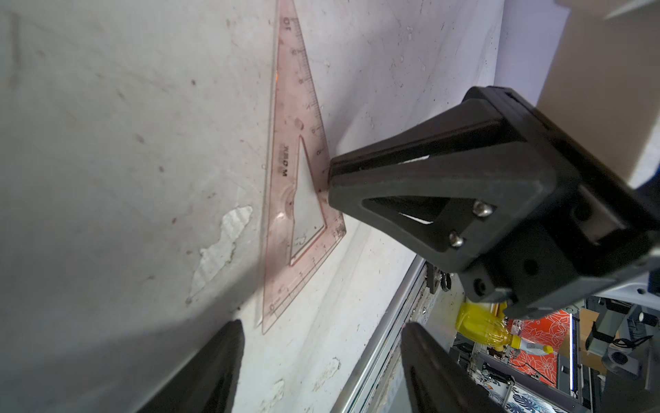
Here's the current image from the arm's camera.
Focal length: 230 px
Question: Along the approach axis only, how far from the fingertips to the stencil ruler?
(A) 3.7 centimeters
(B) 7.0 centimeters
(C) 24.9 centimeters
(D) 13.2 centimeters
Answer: (A) 3.7 centimeters

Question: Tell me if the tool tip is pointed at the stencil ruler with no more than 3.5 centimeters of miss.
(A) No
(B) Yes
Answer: (B) Yes

